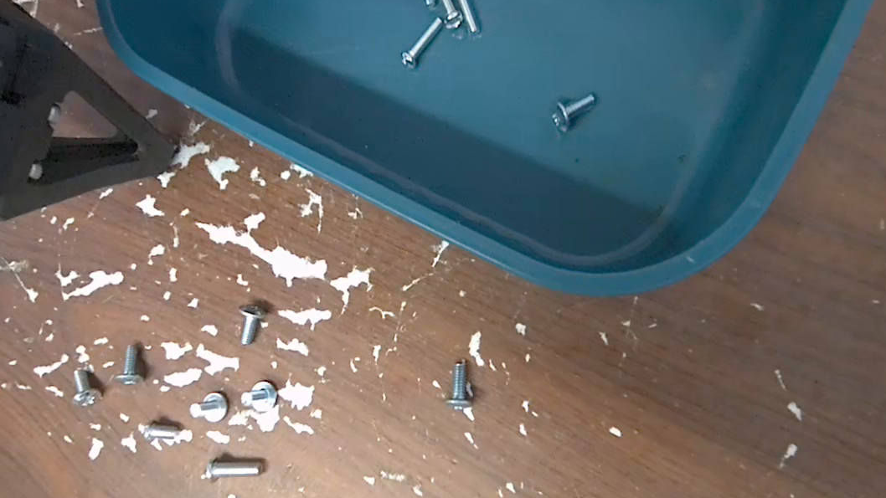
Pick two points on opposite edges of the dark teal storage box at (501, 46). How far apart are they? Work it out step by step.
Real size ≈ 23.1 cm
Endpoints: (111, 46), (852, 46)
Apparent size = 852 - 111 = 741 px
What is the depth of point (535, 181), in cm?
22.6
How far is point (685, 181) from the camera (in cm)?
21.3
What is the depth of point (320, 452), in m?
0.237
